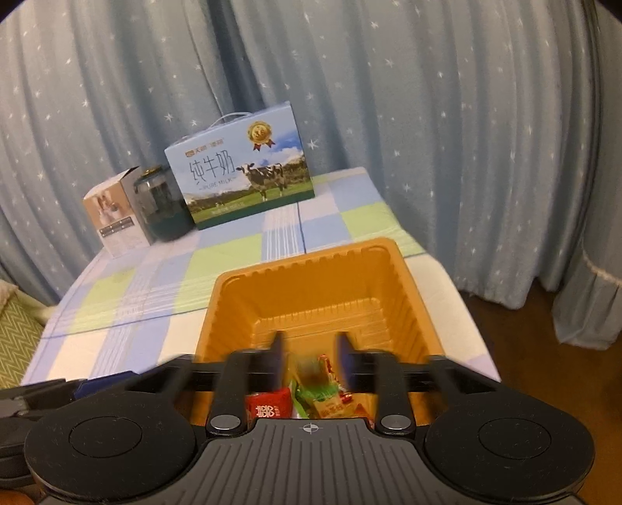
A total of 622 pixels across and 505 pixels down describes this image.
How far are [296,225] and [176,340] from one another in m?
0.292

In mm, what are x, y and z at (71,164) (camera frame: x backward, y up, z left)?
(-679, 349, 794)

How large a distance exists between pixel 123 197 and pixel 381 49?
73.1cm

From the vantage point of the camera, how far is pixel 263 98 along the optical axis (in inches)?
24.52

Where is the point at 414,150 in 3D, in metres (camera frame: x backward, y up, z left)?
(-0.741, 0.338, -0.297)

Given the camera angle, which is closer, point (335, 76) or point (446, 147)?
point (335, 76)

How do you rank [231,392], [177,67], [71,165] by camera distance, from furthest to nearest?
1. [71,165]
2. [177,67]
3. [231,392]

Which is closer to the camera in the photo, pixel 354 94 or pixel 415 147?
pixel 354 94

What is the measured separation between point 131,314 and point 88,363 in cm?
12.2

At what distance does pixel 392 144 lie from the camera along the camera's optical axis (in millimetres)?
740

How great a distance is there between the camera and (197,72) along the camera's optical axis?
0.545 metres

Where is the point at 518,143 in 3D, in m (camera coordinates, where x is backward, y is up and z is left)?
(-0.705, 0.412, -0.682)

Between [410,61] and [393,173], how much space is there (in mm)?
337

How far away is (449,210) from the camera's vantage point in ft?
3.048

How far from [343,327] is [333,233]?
19.6 centimetres

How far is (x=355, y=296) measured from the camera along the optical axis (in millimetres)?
350

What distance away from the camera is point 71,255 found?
0.892 meters

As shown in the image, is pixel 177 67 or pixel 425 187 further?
pixel 425 187

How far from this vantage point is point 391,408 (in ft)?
0.204

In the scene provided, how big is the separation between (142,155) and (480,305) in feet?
4.734

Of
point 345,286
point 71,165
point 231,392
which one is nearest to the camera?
point 231,392

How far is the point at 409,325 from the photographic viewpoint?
0.809 feet

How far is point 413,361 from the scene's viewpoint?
0.232 metres
